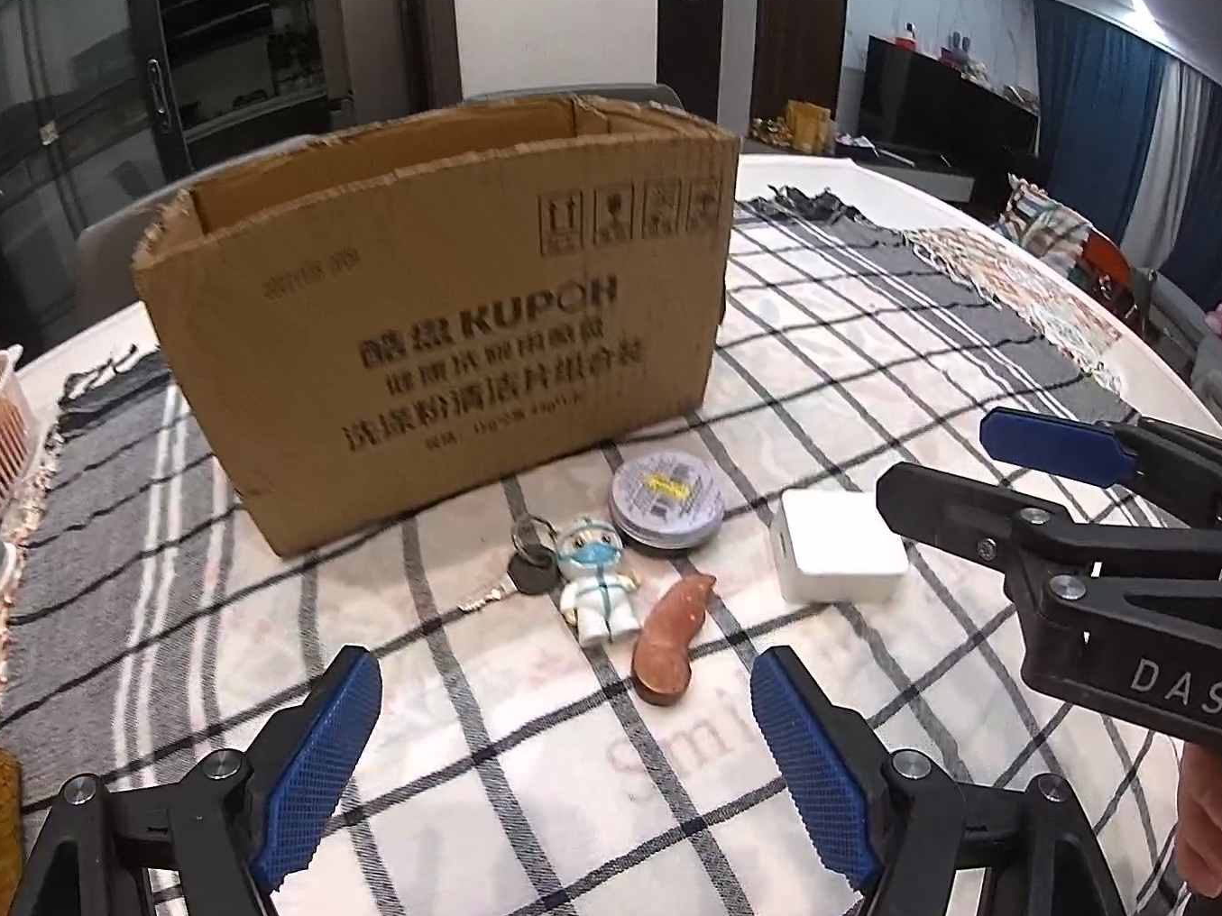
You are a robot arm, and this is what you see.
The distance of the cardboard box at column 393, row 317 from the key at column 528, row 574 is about 11.3cm.
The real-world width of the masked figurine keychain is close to 2.7cm.
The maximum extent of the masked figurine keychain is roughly 4.8cm.
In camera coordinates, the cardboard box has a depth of 17.8cm.
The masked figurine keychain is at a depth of 20.7cm.
